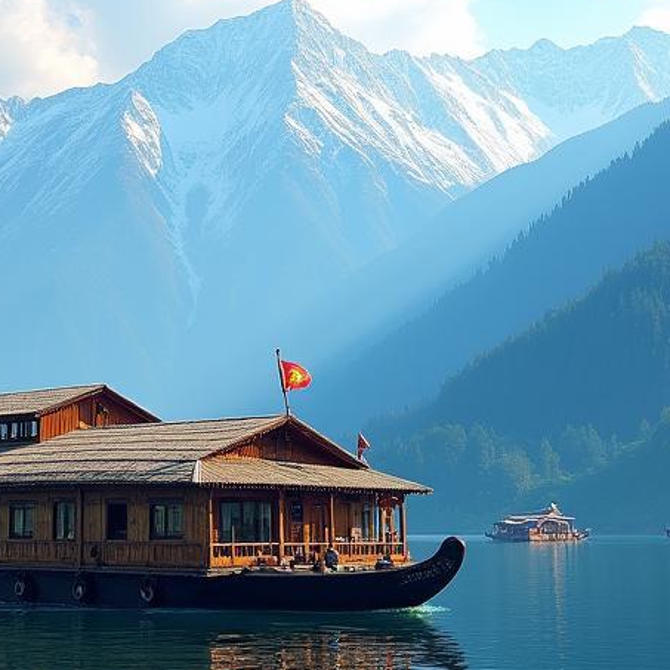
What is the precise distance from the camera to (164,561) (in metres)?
64.2

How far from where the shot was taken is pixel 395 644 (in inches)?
2020

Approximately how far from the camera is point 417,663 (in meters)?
44.9

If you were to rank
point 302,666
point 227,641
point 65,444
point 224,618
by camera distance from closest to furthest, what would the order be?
point 302,666, point 227,641, point 224,618, point 65,444

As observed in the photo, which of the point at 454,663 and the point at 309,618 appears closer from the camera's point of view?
the point at 454,663

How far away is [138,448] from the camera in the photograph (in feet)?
222

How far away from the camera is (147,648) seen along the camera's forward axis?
158ft

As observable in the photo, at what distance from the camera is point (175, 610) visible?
64001 mm

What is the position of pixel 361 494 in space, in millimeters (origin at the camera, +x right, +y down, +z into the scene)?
(1172, 7309, 70668)

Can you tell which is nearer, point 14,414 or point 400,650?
point 400,650

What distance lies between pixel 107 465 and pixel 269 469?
7.12 m

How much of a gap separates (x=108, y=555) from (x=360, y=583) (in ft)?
37.7

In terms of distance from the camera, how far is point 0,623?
196ft

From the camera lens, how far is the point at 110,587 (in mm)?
65516

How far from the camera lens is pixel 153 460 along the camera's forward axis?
64.6 metres

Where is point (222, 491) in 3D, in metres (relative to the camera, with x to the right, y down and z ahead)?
(-4.69, 6.53, 63.87)

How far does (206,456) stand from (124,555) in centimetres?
590

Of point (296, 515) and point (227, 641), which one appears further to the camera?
point (296, 515)

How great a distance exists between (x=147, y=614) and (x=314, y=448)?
472 inches

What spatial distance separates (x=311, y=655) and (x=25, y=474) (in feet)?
85.3

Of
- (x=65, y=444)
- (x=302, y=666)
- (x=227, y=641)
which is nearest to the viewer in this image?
(x=302, y=666)

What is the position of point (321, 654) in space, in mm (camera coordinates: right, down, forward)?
(-431, 9655, 46823)

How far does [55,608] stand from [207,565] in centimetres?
891
